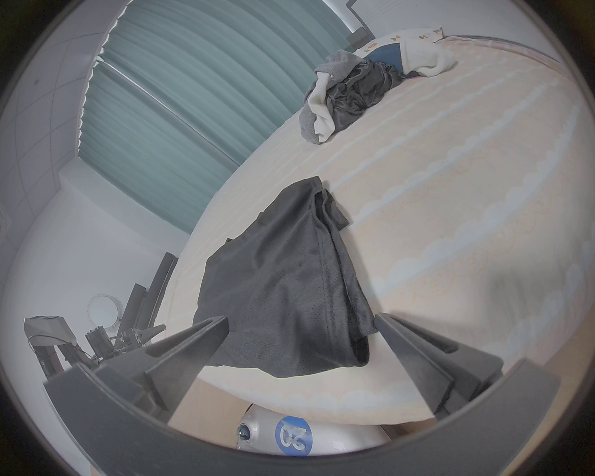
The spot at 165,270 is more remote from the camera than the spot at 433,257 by 1818 millimeters.
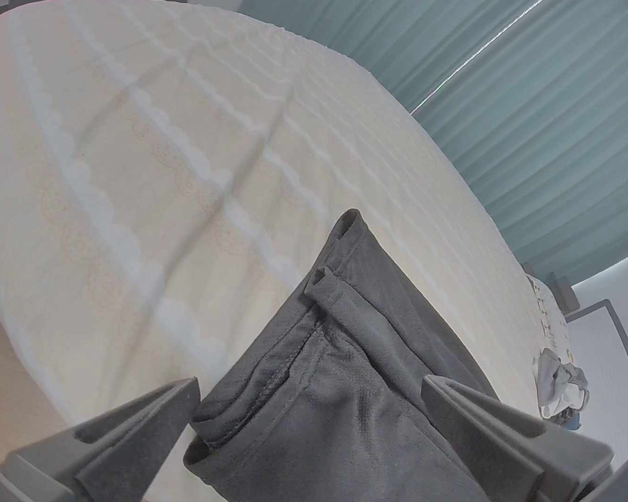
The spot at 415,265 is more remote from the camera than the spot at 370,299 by 98 millimeters.
